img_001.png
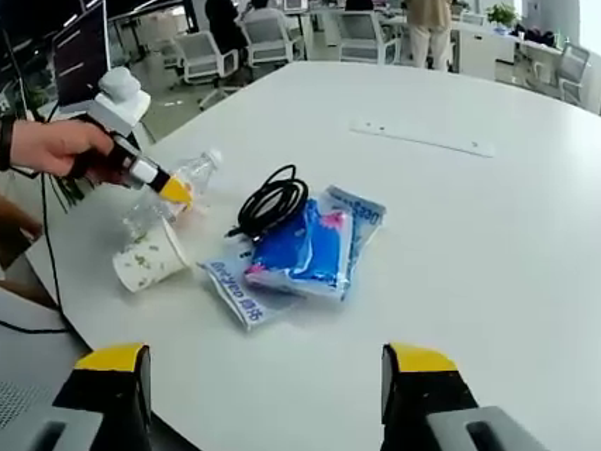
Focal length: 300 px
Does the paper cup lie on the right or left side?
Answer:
left
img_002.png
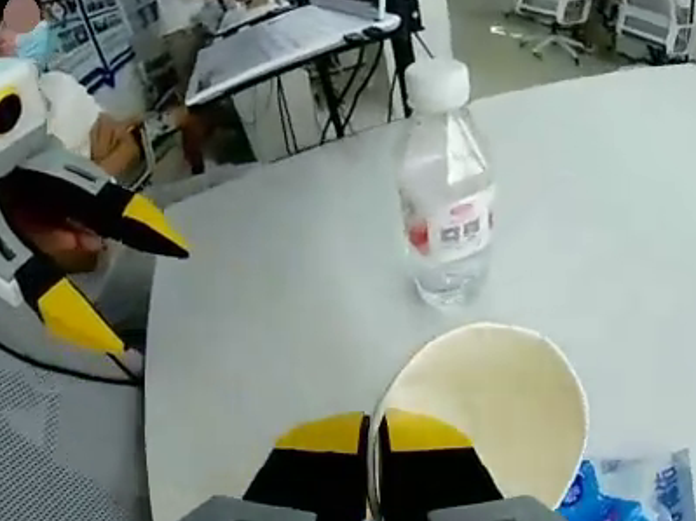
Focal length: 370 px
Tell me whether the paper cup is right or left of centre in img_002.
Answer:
right
